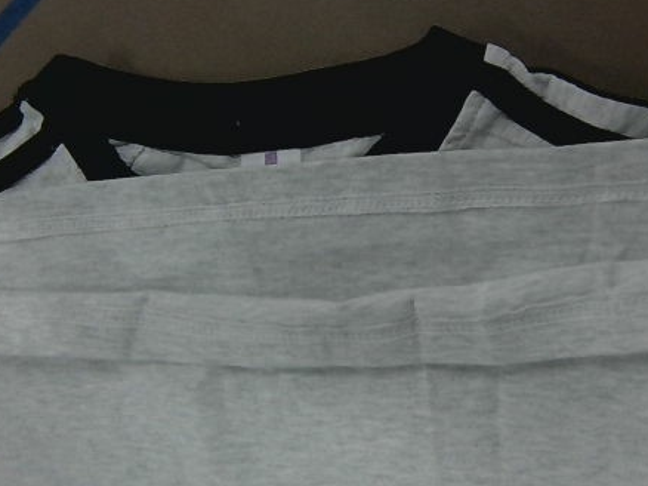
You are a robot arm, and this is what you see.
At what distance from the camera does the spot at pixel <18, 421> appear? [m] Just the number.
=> 0.321
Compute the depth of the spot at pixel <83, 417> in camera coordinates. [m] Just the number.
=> 0.310
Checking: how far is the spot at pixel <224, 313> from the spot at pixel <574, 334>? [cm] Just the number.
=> 13.6
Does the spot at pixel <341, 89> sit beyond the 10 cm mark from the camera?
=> yes
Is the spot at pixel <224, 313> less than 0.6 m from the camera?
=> yes
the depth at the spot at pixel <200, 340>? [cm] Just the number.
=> 28.5
